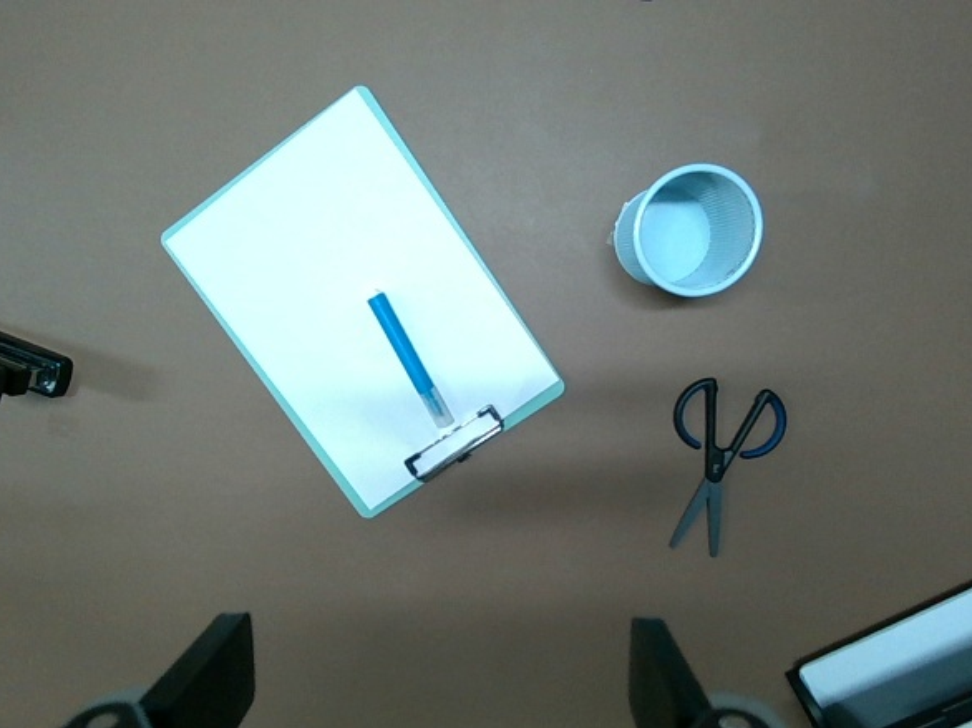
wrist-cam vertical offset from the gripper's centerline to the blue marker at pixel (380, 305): up by 9.5 cm
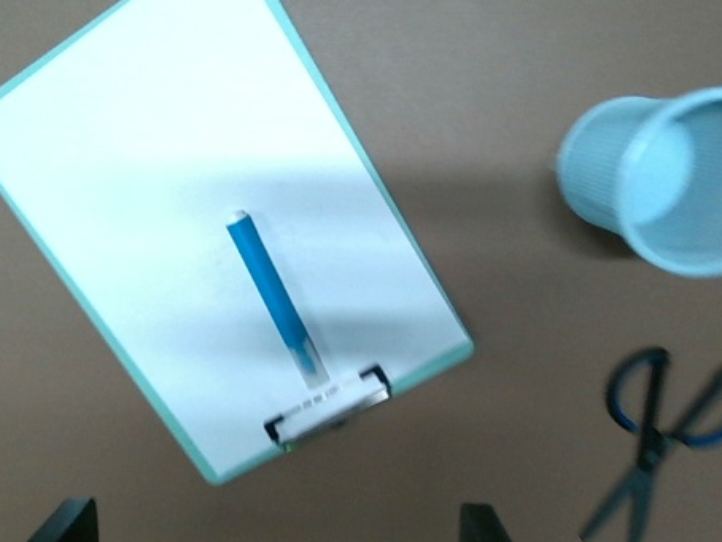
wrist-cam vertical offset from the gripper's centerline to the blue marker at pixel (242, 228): up by 7.5 cm
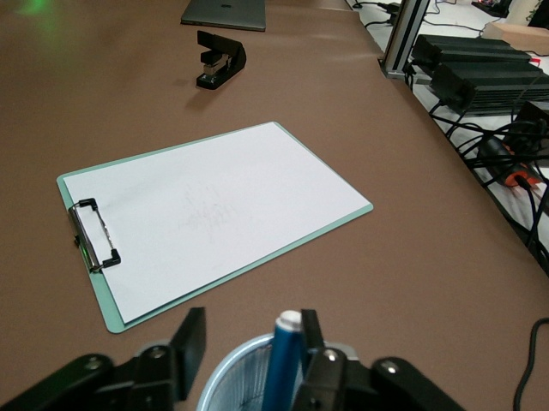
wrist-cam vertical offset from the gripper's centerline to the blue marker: down by 1.5 cm
